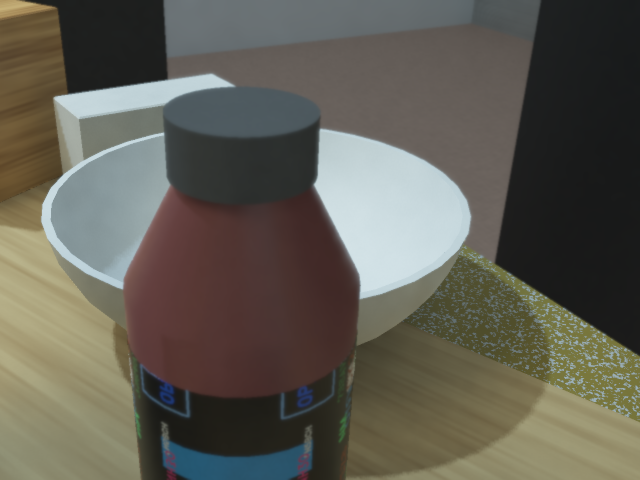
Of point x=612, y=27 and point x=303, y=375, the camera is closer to point x=303, y=375.
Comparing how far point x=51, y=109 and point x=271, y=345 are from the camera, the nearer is point x=271, y=345.
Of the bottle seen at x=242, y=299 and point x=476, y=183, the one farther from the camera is point x=476, y=183.
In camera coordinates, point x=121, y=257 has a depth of 302mm.
